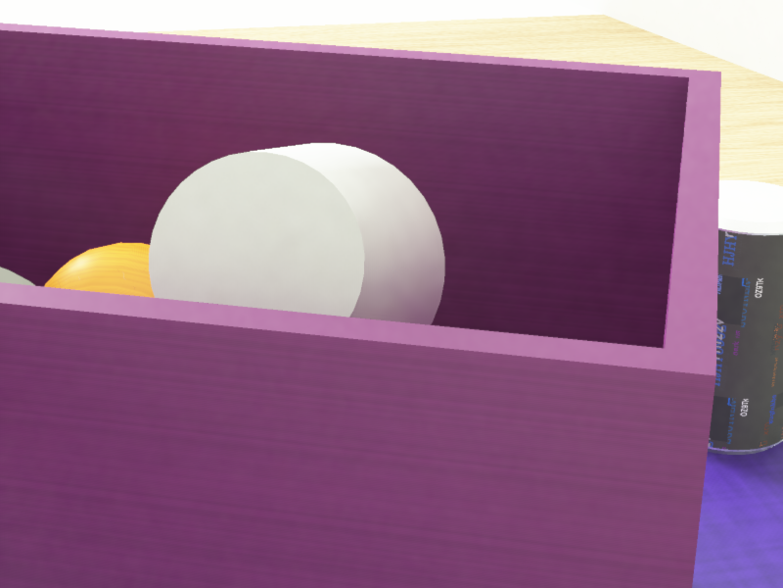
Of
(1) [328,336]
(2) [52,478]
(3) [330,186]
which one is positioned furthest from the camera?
(3) [330,186]

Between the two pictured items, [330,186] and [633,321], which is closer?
[330,186]

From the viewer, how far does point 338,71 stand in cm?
59.0

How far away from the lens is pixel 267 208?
42.0 cm

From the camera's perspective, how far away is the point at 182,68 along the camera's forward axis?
602 mm

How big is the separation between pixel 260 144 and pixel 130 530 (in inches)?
9.92

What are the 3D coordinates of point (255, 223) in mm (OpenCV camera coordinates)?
(-37, -19, 420)

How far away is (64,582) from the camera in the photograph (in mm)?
397

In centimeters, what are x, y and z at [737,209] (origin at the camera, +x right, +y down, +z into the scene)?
(16.2, -4.0, 72.1)

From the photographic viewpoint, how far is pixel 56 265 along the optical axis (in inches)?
25.51

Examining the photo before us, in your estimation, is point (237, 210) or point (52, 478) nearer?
point (52, 478)

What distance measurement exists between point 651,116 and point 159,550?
0.902 ft

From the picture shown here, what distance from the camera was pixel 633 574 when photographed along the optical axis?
14.26 inches

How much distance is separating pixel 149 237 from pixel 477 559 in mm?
304

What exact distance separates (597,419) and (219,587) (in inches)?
4.26

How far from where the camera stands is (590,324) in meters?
0.610

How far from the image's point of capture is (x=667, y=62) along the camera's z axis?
480.6 cm
